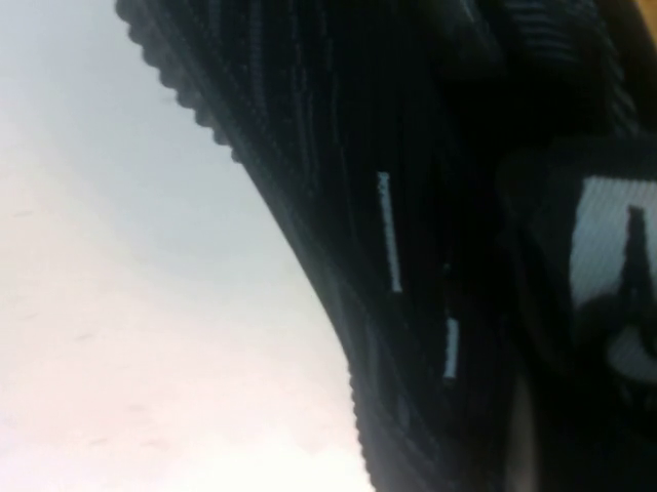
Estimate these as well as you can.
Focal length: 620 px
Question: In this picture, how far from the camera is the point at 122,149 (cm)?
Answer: About 34.6 cm from the camera.

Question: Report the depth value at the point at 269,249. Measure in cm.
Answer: 36.4 cm.

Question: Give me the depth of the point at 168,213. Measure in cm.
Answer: Maybe 35.0 cm.

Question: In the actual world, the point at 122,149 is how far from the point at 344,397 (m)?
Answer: Looks like 0.192 m.

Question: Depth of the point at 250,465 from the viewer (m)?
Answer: It's 0.351 m away.

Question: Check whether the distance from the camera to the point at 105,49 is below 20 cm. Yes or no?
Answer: No.

